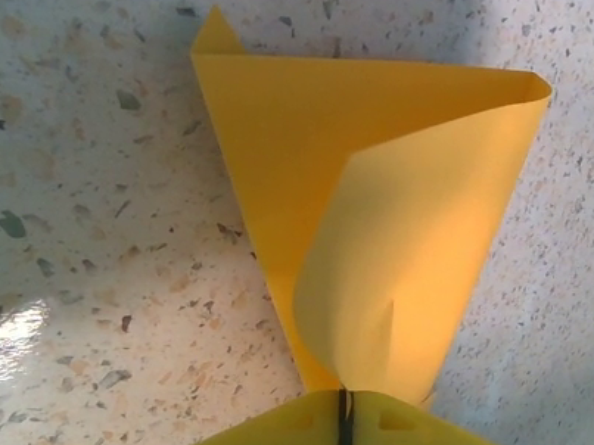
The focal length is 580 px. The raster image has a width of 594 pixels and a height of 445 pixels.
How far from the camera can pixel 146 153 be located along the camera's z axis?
0.333 ft

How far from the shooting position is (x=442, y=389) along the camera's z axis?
0.671 feet

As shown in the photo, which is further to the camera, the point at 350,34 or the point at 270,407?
the point at 270,407

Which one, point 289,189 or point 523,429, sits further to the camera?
point 523,429

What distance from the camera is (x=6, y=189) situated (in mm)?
90

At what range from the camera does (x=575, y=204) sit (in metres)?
0.218

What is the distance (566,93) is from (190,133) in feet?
0.448

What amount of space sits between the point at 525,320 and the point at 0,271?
19.6 centimetres

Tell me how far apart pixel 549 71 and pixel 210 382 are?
0.134 m

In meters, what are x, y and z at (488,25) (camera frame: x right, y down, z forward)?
(0.050, -0.052, 0.146)

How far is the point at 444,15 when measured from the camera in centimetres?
13.4

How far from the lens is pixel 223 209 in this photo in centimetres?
11.6

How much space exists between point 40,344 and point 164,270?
0.025m

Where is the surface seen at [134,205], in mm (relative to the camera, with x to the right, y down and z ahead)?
(-29, -3, 104)

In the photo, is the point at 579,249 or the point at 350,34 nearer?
the point at 350,34

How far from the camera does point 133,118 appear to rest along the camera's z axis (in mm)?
98

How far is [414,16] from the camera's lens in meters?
0.128

